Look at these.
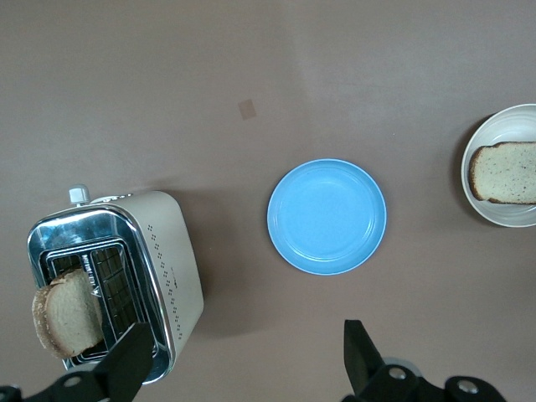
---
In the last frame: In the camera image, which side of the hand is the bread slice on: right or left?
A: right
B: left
B: left
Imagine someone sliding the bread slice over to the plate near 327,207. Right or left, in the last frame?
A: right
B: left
A: right
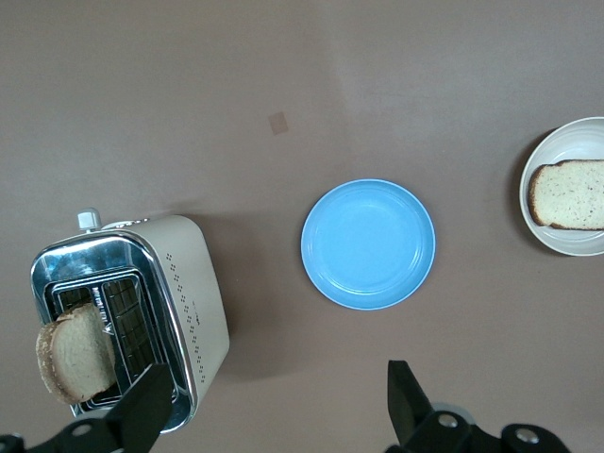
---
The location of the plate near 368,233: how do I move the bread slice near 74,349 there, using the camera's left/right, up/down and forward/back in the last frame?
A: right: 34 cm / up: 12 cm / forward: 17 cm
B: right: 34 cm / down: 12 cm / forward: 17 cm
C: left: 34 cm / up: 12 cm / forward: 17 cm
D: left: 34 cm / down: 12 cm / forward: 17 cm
A: right: 34 cm / up: 12 cm / forward: 17 cm
